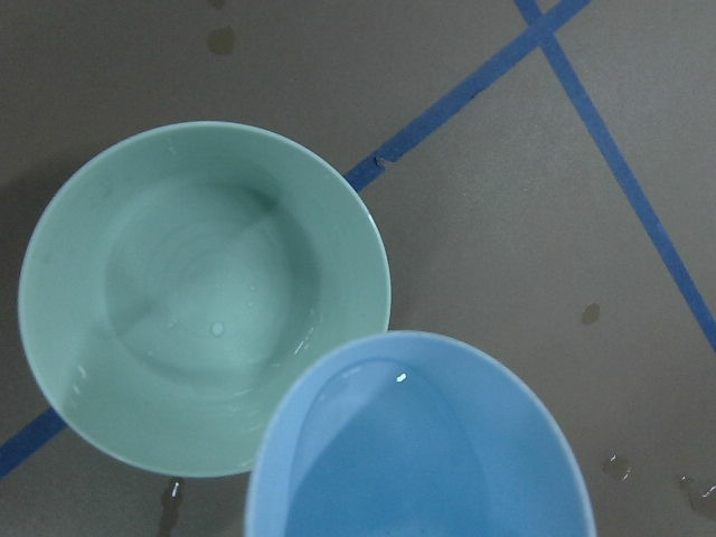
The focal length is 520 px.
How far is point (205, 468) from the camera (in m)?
0.169
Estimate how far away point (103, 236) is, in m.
0.185
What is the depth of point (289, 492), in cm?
15.0
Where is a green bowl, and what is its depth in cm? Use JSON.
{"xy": [207, 257], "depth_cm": 20.7}
